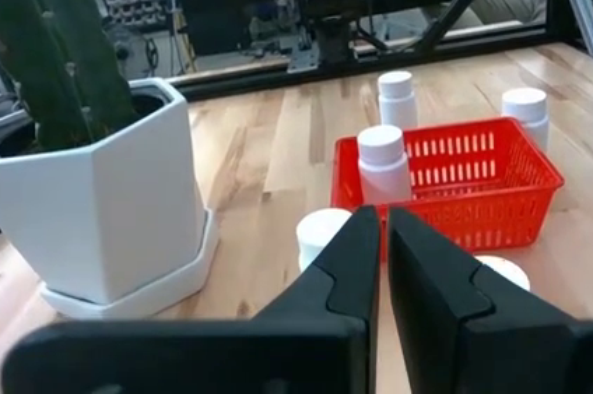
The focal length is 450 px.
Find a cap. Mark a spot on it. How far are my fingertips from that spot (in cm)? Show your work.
Where the fingertips would meet: pixel (383, 226), depth ≈ 11.0 cm
Cap: pixel (382, 147), depth ≈ 33.6 cm
Ahead = object depth − fingertip depth = 33.6 − 11.0 = 22.6 cm
Right of the fingertips ≈ 2.0 cm
Down from the fingertips ≈ -1.9 cm
Distance = √(ahead² + right² + down²) = √(22.6² + 2.0² + (-1.9)²) = 22.8 cm
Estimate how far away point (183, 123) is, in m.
0.32
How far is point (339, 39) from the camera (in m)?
0.73
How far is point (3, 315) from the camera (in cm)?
35.7
